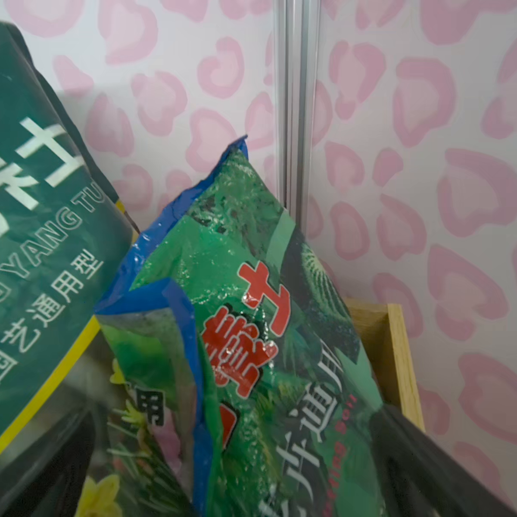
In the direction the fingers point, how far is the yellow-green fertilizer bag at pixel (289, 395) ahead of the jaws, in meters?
0.030
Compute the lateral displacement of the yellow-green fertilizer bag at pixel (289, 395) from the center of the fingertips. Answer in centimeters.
right: 2.7
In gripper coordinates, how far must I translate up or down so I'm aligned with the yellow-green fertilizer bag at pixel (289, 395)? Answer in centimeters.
down: 2.3
